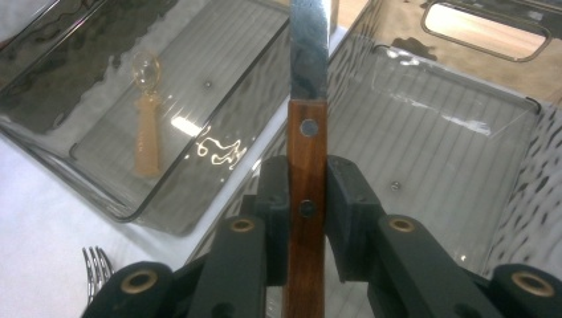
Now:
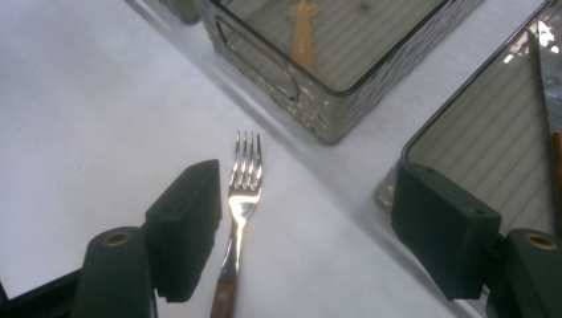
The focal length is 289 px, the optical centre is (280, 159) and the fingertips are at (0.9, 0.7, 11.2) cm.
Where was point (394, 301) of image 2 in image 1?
out of view
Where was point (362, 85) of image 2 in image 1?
[150, 203]
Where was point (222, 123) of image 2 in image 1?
[79, 236]
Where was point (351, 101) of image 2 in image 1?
[159, 210]
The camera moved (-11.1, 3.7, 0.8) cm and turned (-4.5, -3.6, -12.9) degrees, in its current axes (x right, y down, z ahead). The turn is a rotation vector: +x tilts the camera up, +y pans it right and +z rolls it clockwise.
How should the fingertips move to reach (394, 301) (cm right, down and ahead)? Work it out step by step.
Same point in image 1: out of view, so can't triangulate
Depth ≈ 18.7 cm
Right of the camera = (x - centre x) × depth / focal length = (394 - 280) × 18.7 / 289 = 7.4 cm
Down from the camera = (y - centre y) × depth / focal length = (301 - 159) × 18.7 / 289 = 9.2 cm
From the fingertips = (right, down, depth) - fingertips = (7.4, 9.2, 18.7) - (0.9, 0.7, 11.2) = (6.5, 8.5, 7.5) cm
Would closing now pinch that exact spot? no
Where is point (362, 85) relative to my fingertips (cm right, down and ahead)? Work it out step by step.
Same point in image 1: (150, 203)
Lens distortion: small
Corrected for the turn = (150, 203) rotated by (4.5, 3.6, 12.9) degrees = (168, 152)
Disparity in x = 168 - 362 = -194 px
Pixels from centre = 168 - 280 = -112 px
Depth = (focal length × move right - pixels from centre × move ahead) / disparity = (289 × (-11.1) - (-112) × 0.8) / (-194) = (-3207.9 - (-89.6)) / (-194) = -3118.3 / (-194) = 16.1 cm
Right of the camera = (x - centre x) × depth / focal length = (362 - 280) × 16.1 / 289 = 4.6 cm
Down from the camera = (y - centre y) × depth / focal length = (85 - 159) × 16.1 / 289 = -4.1 cm
From the fingertips = (right, down, depth) - fingertips = (4.6, -4.1, 16.1) - (0.9, 0.7, 11.2) = (3.7, -4.8, 4.9) cm
Would closing now pinch that exact spot? no
